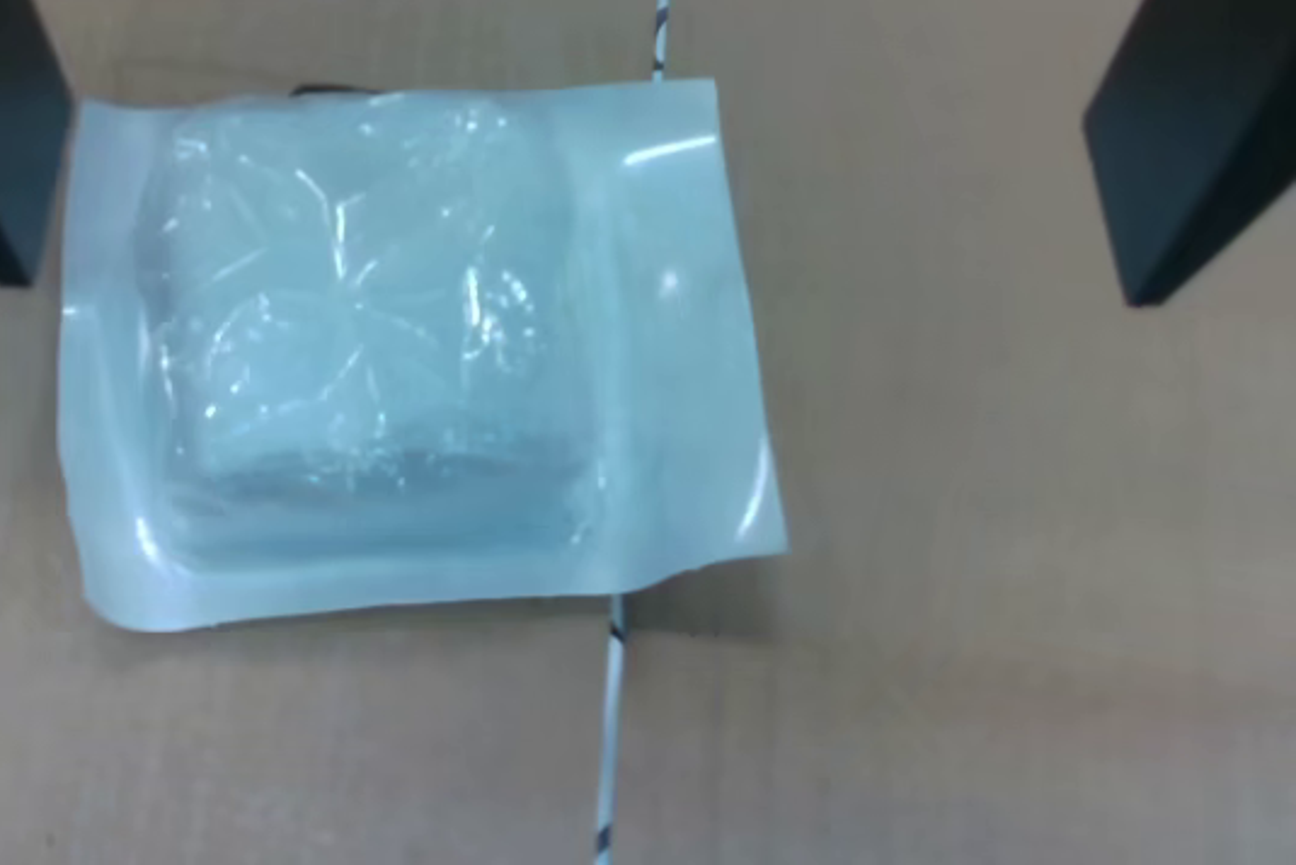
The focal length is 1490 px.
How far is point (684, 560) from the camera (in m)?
0.178
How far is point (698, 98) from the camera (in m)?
0.202
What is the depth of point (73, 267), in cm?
18.8
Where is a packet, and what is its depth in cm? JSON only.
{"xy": [413, 354], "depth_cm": 17.1}
